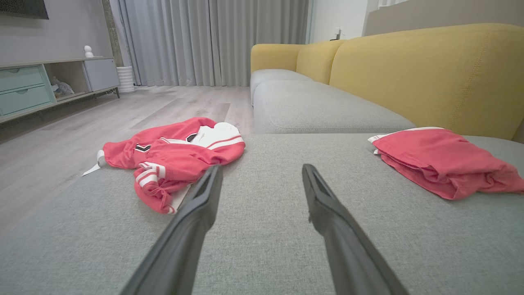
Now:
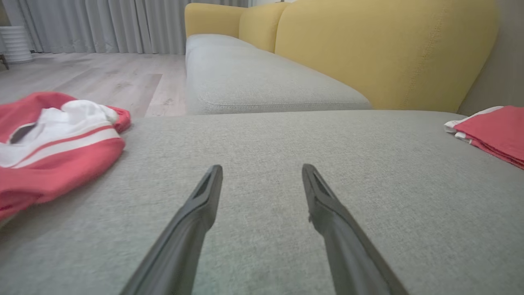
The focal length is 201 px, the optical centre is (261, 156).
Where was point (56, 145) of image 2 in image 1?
[219, 142]
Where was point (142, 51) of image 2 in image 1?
[214, 84]
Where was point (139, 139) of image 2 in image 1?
[248, 144]
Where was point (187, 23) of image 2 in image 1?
[253, 60]
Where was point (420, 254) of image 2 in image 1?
[407, 204]
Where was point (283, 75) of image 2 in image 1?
[336, 105]
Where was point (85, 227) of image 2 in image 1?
[240, 176]
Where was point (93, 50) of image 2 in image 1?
[177, 83]
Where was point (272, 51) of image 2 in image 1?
[327, 82]
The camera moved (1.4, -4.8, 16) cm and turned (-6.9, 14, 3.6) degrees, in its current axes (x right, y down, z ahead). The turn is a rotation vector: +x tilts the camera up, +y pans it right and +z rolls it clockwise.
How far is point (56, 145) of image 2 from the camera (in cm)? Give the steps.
In image 1: (219, 142)
Lens distortion: too large to triangulate
Depth ≈ 16.2 cm
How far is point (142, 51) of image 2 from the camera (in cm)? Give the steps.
In image 1: (214, 84)
Lens distortion: small
Corrected for the turn = (214, 84) rotated by (6.9, -14, -3.6) degrees = (147, 52)
Parallax in x = 147 - 142 = 5 px, too small to triangulate
Depth ≈ 297.2 cm
